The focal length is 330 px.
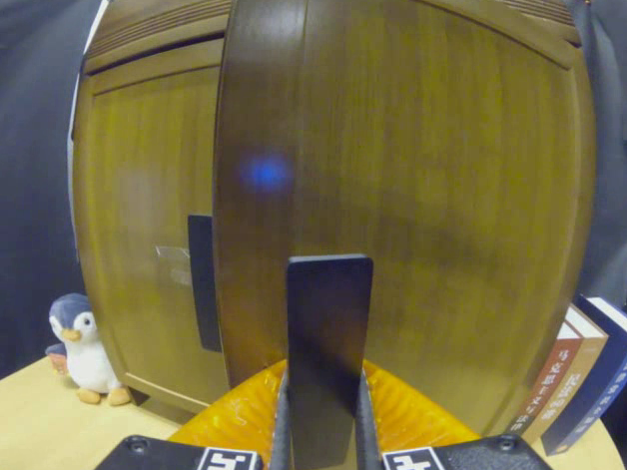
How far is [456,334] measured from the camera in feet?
0.484

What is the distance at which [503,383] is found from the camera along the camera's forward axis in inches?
6.09

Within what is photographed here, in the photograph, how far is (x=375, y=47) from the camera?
0.385 ft

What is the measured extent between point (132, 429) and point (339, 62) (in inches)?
25.73

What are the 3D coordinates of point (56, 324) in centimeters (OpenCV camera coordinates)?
(-42.8, 16.5, 38.3)

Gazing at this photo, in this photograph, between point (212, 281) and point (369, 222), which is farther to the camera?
point (212, 281)

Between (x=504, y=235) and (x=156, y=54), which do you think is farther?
(x=156, y=54)

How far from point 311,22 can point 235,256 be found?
0.124 m

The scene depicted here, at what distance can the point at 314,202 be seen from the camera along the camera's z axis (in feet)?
0.442

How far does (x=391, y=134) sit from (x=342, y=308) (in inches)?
3.29

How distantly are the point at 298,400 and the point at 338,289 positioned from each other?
5.4cm

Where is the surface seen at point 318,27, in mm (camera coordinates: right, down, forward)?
(2, -107, 117)

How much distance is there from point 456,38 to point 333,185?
0.102 meters

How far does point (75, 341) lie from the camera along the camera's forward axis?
404mm

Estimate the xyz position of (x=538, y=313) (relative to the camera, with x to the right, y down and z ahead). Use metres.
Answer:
(0.127, 0.050, 0.143)

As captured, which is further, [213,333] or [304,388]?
[213,333]

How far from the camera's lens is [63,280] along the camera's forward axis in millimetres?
679

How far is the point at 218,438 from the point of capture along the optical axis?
0.075 metres

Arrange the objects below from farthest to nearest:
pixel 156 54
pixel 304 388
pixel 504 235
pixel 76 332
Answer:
1. pixel 76 332
2. pixel 156 54
3. pixel 504 235
4. pixel 304 388

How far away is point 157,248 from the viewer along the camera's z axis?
31.9cm

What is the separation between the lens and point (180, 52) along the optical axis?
0.864 feet

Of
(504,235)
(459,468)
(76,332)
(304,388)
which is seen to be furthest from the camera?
(76,332)

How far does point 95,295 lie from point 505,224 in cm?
47.8
